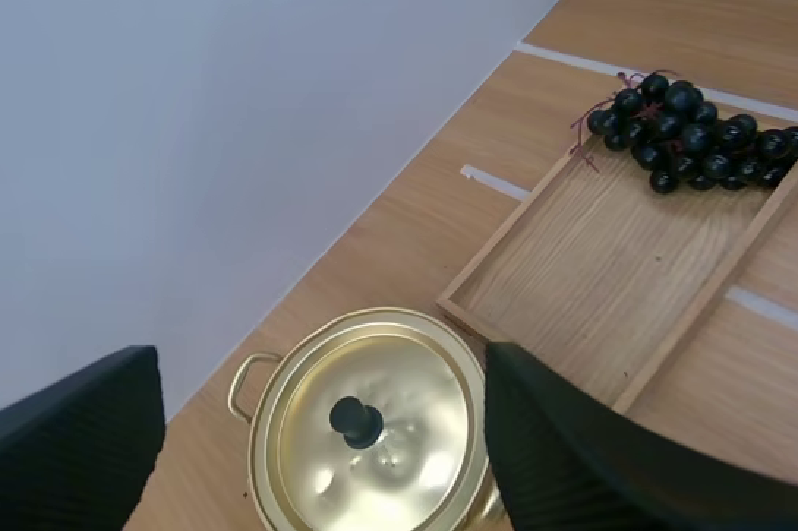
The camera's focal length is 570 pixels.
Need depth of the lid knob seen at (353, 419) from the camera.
That's 342 millimeters.
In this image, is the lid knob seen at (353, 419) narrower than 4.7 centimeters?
Yes
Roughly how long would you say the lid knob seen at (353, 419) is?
Looks like 34 millimeters.
